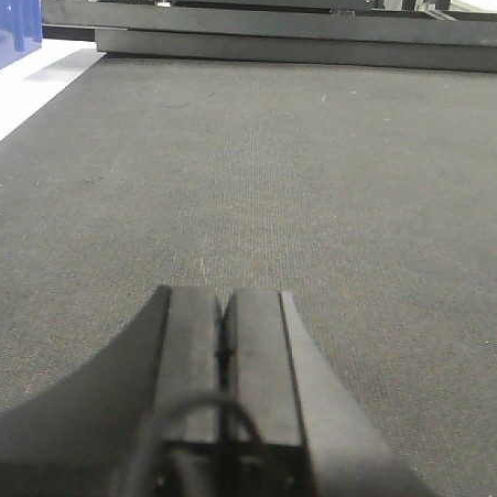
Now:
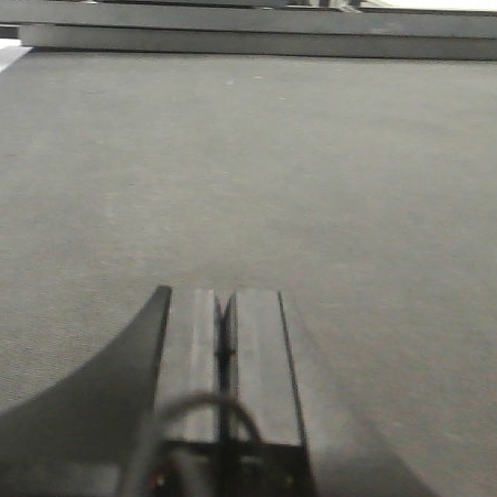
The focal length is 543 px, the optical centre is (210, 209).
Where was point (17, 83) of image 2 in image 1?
[93, 91]
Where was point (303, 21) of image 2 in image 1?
[401, 29]
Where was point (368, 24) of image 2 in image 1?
[478, 34]
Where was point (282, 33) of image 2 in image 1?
[376, 42]
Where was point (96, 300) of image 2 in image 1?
hidden
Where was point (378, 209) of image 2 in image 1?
out of view
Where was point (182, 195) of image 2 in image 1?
[287, 244]
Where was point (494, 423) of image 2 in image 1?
out of view
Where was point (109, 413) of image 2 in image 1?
on the gripper
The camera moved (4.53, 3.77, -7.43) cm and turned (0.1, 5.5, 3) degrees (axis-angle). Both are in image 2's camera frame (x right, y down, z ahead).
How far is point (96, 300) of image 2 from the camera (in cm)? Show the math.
Same point in image 1: hidden, so can't triangulate
Estimated depth ≈ 33.6 cm
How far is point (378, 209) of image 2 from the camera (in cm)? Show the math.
Same point in image 1: out of view, so can't triangulate
Estimated depth ≈ 46.9 cm
